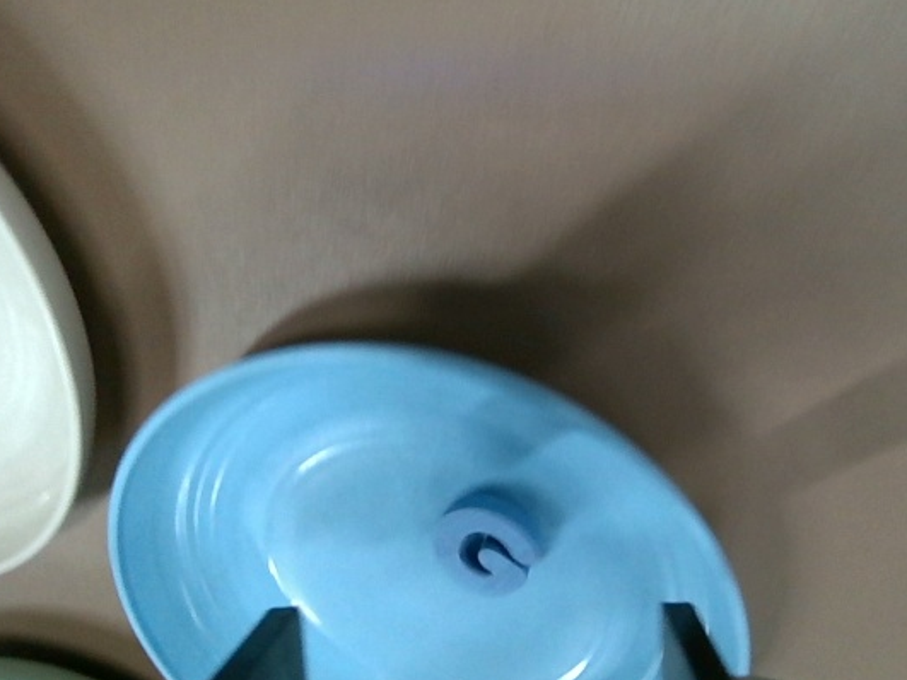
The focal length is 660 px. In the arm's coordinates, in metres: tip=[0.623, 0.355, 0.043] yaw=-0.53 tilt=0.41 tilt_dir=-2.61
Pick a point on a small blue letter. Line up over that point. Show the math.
Small blue letter: pixel (487, 544)
Going straight down, the gripper lands at: (510, 541)
Gap right in the image ≈ -0.008 m
Gap up in the image ≈ -0.002 m
Image right, in the arm's axes = (cos(yaw), sin(yaw)) = (cos(-0.53), sin(-0.53)) = (0.863, -0.506)
Image up, in the arm's axes = (-sin(yaw), cos(yaw)) = (0.506, 0.863)
Move = gap right * image right + gap up * image up = -0.008 * (0.863, -0.506) + (-0.002) * (0.506, 0.863) = (-0.008, 0.002) m
New position = tip + move = (0.623, 0.355) + (-0.008, 0.002) = (0.615, 0.357) m
Distance to move = sqrt((-0.008)^2 + 0.002^2) = 0.008 m
Lined up before moving (within 0.02 m)? 0.008 < 0.02, so yes
